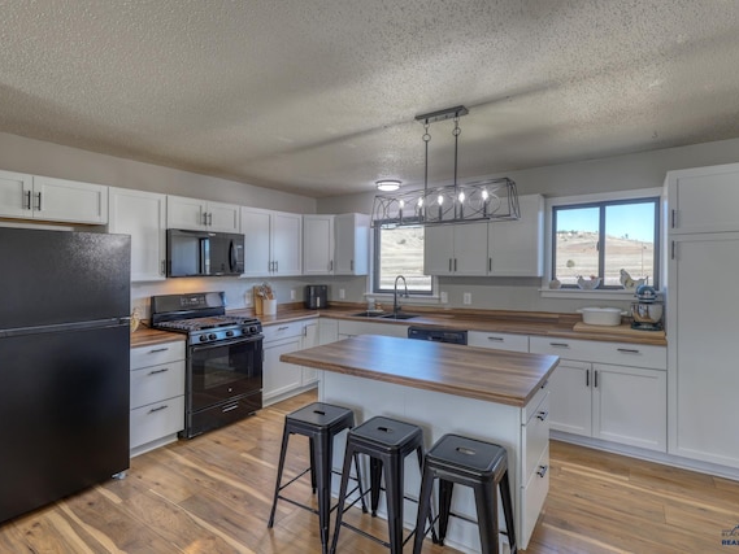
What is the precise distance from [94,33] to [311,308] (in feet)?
12.5

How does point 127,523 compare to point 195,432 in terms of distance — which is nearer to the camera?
point 127,523

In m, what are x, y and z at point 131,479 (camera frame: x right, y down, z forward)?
(-1.61, 1.37, 2.69)

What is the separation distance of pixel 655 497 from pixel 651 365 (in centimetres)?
89

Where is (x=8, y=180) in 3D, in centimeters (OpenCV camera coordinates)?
(-236, -63, 258)

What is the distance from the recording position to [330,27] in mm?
1651

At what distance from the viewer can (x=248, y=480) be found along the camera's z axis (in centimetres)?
268

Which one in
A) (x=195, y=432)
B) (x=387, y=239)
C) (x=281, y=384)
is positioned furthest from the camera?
(x=387, y=239)

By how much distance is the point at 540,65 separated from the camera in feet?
6.48

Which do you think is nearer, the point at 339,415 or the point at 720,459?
the point at 339,415

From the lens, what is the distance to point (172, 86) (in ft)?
7.05

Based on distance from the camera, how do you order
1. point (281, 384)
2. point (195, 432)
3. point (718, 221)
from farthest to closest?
point (281, 384) > point (195, 432) > point (718, 221)

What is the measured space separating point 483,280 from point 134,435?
11.3ft

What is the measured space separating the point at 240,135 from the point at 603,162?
10.3 feet

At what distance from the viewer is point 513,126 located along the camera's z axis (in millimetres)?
2797

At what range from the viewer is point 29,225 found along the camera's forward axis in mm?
2956

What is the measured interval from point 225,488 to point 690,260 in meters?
3.50

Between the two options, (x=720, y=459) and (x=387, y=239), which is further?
(x=387, y=239)

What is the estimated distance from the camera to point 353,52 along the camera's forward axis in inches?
72.3

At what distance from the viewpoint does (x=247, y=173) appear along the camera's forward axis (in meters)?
4.13

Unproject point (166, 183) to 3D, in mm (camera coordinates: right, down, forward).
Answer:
(-1969, -908, 3863)

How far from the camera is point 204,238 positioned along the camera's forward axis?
368 centimetres

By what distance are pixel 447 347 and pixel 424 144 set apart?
1.61m
